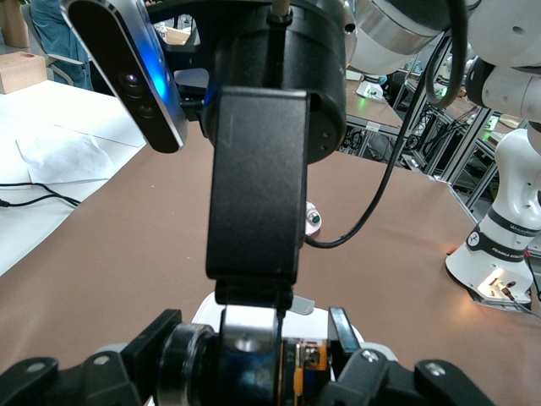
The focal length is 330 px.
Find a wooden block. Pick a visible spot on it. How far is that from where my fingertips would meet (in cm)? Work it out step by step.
Where the fingertips would meet: pixel (252, 330), depth ~ 16.4 cm
Wooden block: pixel (23, 69), depth ~ 122.2 cm
Forward = object depth - fingertip depth = 122.2 - 16.4 = 105.8 cm
Right of the fingertips ~ -92.9 cm
Down from the fingertips ~ -57.7 cm
Distance = sqrt(forward**2 + right**2 + down**2) = sqrt(105.8**2 + (-92.9)**2 + (-57.7)**2) = 152.2 cm
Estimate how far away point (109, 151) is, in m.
1.004
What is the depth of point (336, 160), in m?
1.354
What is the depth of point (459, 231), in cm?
108.4
